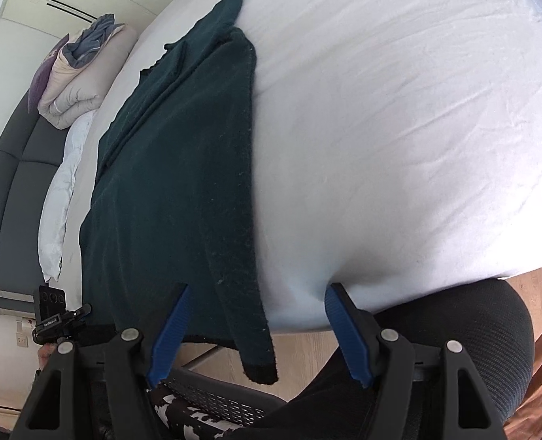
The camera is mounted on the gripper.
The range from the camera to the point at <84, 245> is 42cm.
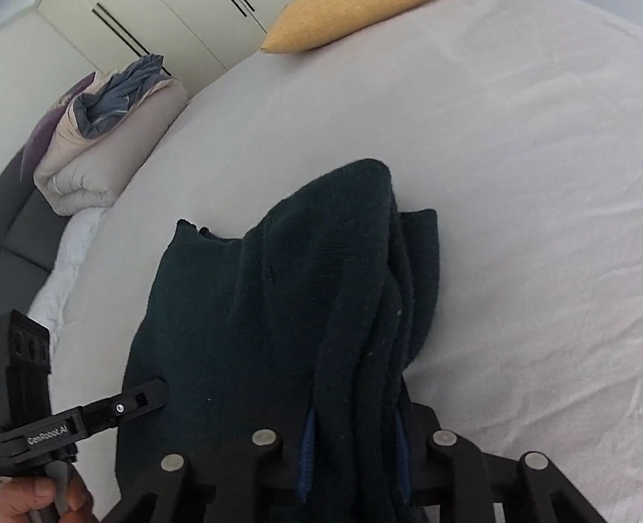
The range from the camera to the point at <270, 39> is 48cm.
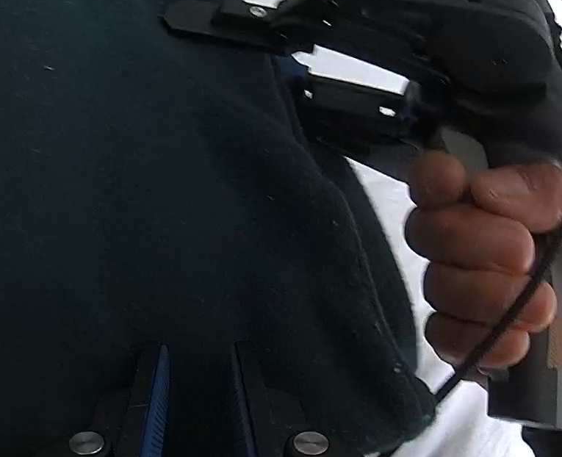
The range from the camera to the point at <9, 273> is 9cm.
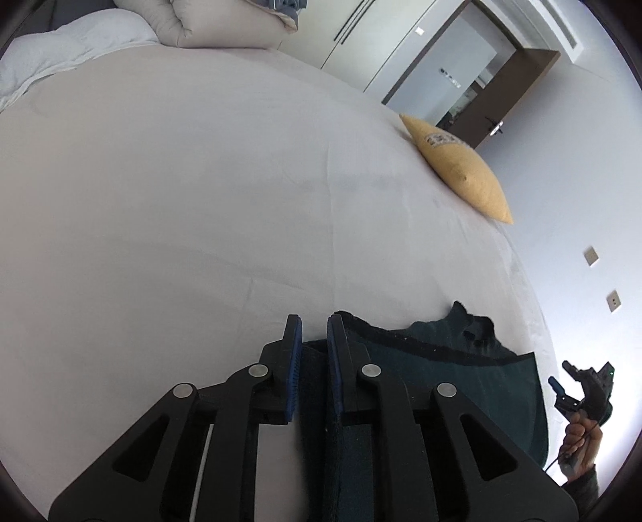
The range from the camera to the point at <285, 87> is 46cm.
